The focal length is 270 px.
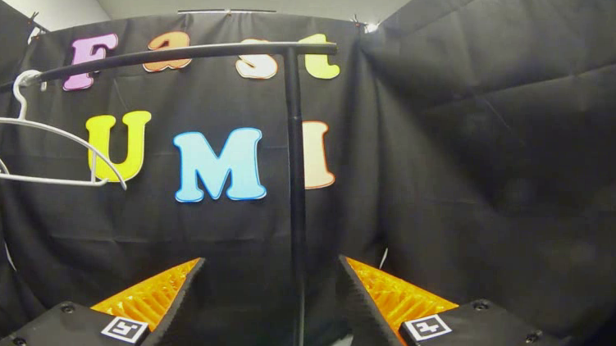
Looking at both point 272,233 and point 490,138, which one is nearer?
point 490,138

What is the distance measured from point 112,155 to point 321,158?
845 millimetres

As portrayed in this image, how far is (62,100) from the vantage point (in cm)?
73.9

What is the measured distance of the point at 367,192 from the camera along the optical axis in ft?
3.492

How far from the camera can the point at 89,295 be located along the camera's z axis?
2.291 feet

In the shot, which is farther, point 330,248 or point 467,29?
point 330,248

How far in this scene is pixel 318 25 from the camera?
3.674ft

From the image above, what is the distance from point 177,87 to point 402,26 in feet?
3.095

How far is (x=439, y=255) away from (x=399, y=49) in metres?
0.817

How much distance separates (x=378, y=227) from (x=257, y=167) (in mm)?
581

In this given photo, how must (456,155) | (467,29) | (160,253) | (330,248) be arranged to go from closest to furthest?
(467,29) → (456,155) → (160,253) → (330,248)

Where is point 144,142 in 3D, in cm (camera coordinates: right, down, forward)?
(-62.6, -12.5, 86.6)

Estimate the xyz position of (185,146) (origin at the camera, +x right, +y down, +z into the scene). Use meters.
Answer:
(-0.462, -0.110, 0.914)

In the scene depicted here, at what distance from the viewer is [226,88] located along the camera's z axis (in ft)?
3.240

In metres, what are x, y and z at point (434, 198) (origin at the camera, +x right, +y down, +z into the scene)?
(0.405, 0.099, 0.767)

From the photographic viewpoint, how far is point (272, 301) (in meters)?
0.981

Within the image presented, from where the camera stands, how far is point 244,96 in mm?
1005

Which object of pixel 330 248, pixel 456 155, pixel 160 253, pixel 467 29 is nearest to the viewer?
pixel 467 29

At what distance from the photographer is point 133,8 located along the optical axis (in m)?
1.829

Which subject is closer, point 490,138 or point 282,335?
point 490,138

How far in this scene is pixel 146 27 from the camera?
35.62 inches

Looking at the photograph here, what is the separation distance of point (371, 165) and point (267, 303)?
784 millimetres

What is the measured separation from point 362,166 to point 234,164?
1.676 ft
